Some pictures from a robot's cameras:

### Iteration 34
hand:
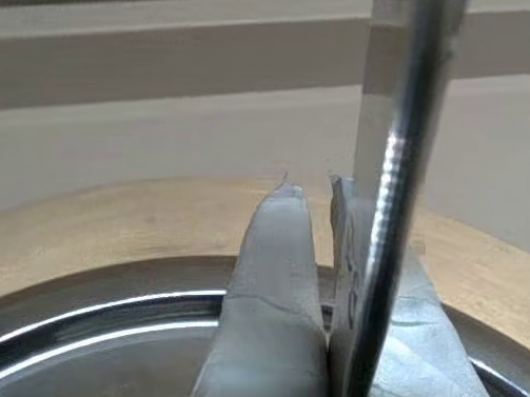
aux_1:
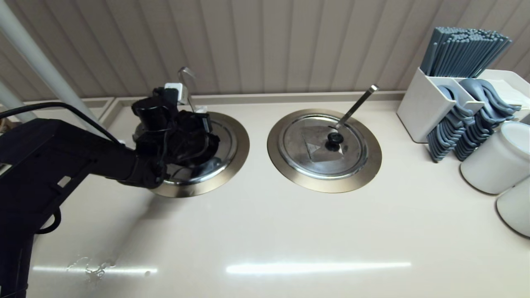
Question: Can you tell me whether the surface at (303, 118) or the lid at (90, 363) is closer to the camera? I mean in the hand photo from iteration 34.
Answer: the lid at (90, 363)

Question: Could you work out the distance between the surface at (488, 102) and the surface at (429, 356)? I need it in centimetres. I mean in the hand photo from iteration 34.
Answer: Somewhere around 17.9 centimetres.


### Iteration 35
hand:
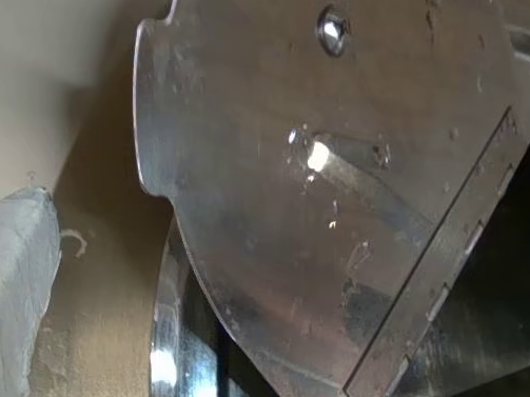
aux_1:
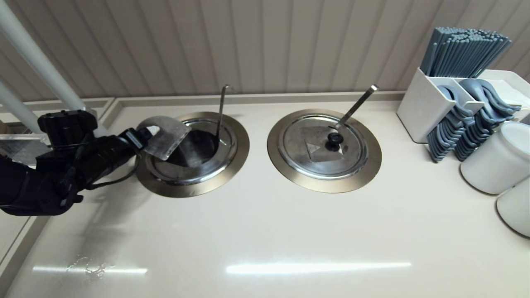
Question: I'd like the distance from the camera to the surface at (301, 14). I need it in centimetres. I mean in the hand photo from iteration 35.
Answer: That's 16.1 centimetres.

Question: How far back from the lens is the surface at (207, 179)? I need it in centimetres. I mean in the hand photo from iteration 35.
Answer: It's about 14.4 centimetres away.

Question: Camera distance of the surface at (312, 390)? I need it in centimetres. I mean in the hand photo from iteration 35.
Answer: Estimated at 16.3 centimetres.

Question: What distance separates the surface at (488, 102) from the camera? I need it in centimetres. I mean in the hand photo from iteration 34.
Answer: I'd say 25.1 centimetres.

